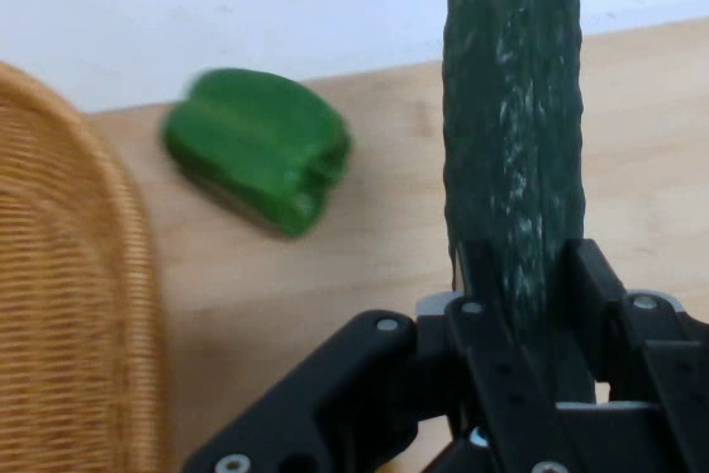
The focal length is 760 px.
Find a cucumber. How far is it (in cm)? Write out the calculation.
Location: (513, 38)
Edge pixels: (446, 150), (580, 145)
Size in the image = √((580 - 446)² + (150 - 145)²) = 134 px
Physical size ≈ 3.4 cm
Depth = focal length × physical size / size in the image = 760 × 3.4 / 134 = 19.3 cm
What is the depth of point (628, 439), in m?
0.110
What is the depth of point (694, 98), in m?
0.413
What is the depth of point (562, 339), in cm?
18.6
